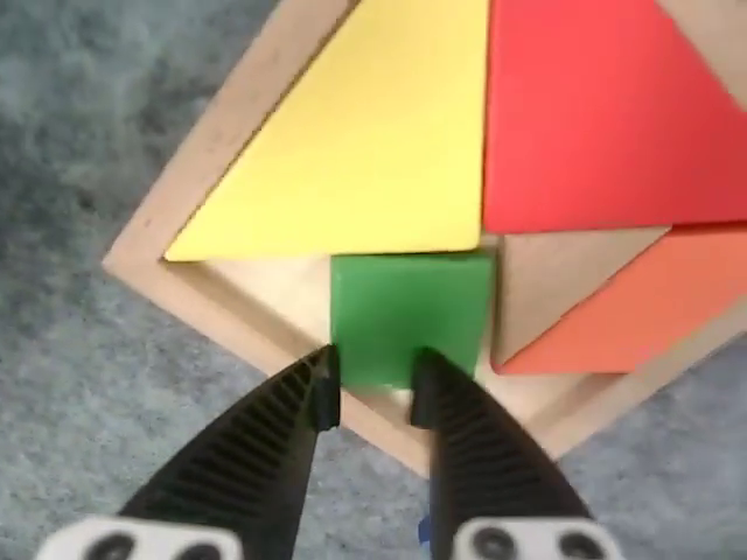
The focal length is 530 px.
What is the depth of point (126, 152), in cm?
11.4
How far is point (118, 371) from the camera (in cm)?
13.9
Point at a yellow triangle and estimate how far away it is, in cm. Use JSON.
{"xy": [374, 153], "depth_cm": 10.6}
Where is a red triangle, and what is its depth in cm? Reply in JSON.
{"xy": [595, 117], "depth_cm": 10.1}
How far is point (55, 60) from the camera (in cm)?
10.6
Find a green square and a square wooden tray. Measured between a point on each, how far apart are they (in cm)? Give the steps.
Green square: at (409, 308), depth: about 11.9 cm
Square wooden tray: at (208, 153), depth: about 10.8 cm
Gap across the image: about 5.3 cm
Depth gap = 11.9 - 10.8 = 1.1 cm
Total distance = sqrt(gap across the image^2 + depth gap^2) = sqrt(5.3^2 + 1.1^2) = 5.4 cm
